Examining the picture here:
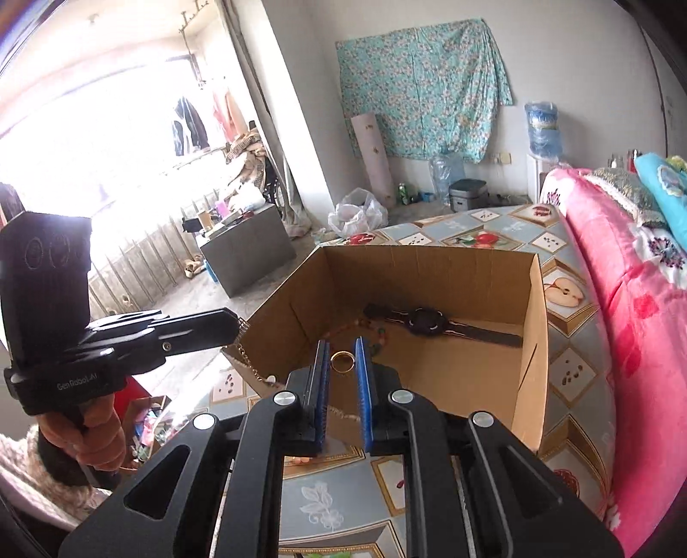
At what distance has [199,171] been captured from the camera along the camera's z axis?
225.9 cm

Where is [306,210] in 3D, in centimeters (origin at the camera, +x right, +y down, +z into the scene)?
(-27.5, -58.2, 204.4)

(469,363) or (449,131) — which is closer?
(469,363)

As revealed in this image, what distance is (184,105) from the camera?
5.098 feet

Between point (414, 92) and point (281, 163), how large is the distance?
1175mm

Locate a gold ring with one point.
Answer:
(342,362)

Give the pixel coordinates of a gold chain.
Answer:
[253, 365]

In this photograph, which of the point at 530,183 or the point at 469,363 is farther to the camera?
the point at 530,183

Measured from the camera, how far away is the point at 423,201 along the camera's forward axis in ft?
6.671

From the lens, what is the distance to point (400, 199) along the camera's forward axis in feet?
6.866

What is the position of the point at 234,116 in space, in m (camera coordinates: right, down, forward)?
(-1.014, -1.594, 2.009)

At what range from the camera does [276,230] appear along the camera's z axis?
1.650 metres

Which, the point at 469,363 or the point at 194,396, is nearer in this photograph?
the point at 469,363

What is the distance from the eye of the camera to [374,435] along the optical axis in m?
0.069

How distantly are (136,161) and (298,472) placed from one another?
2.669 meters

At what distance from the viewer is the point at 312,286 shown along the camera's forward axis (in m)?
0.384

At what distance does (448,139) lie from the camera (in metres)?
1.687

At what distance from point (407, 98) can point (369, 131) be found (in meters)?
0.416

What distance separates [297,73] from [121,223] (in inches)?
74.98
